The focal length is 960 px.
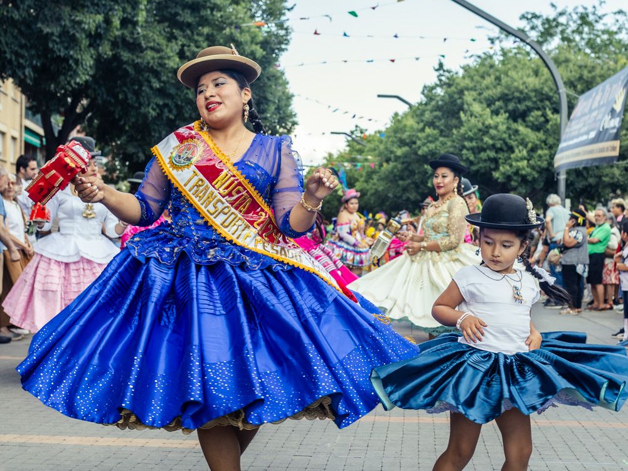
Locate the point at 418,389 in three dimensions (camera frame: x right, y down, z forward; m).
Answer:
(0.42, 0.62, 3.82)

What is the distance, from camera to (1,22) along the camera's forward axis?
770 inches

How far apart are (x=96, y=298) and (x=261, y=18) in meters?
33.4

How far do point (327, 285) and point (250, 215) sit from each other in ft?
1.56

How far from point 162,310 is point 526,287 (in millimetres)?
1541

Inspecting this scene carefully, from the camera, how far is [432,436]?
6.24 metres

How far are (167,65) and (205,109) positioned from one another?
20804 mm

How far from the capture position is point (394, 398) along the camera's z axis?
3.79m

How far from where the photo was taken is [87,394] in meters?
3.73

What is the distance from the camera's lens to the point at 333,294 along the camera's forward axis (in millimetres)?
4075

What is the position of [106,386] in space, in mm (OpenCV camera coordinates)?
(-794, 577, 3724)

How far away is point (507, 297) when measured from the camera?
406cm

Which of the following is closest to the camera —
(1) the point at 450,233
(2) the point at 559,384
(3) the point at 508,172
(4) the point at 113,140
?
(2) the point at 559,384

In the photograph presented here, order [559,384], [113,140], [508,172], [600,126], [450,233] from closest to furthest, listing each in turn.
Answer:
[559,384]
[450,233]
[600,126]
[113,140]
[508,172]

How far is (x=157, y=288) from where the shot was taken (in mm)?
3950

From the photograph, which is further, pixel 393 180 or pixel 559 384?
pixel 393 180

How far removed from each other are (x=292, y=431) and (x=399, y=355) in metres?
2.60

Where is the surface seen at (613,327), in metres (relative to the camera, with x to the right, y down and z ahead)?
(4.29, 1.32, 13.62)

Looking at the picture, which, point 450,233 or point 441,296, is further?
point 450,233

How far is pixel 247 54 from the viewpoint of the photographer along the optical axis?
1160 inches

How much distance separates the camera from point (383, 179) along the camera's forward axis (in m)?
42.4

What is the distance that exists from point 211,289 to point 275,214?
0.54 m

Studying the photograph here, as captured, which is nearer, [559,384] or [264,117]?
[559,384]
